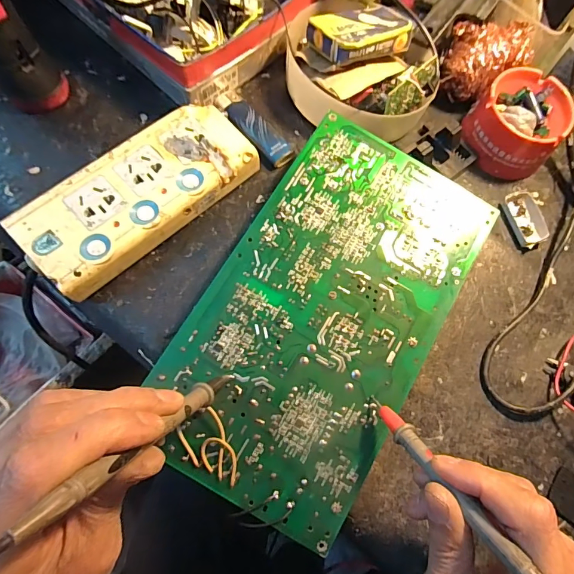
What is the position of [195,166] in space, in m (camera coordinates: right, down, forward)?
(-0.068, -0.089, 0.301)

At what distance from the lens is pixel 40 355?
14.48 inches

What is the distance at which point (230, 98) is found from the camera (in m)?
0.351

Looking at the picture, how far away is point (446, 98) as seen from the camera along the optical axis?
37.8cm

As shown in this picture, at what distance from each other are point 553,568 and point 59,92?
1.486 feet

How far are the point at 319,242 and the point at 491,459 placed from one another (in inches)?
8.35

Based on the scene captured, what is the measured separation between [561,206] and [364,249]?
0.222 m

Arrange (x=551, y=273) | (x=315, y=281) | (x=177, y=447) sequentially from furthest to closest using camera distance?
(x=551, y=273), (x=315, y=281), (x=177, y=447)

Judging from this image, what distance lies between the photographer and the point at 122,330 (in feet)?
0.978

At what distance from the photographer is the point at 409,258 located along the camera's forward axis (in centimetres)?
27.9

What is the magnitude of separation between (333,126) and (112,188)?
0.171 meters

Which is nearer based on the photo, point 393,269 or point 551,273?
point 393,269

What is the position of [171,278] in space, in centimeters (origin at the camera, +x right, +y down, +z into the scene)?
(-8.8, -0.5, 30.6)

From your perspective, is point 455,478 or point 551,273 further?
point 551,273

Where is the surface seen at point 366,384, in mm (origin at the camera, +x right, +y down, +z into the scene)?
(55, 68, 254)

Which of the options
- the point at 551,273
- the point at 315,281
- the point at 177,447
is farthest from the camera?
the point at 551,273

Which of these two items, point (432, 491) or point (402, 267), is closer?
point (432, 491)

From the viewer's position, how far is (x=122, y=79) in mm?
360

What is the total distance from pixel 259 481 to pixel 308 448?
0.120 feet

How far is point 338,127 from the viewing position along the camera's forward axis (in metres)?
0.303

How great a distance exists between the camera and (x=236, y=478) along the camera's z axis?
237 mm

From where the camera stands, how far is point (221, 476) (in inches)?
9.32

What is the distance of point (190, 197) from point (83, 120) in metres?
0.135
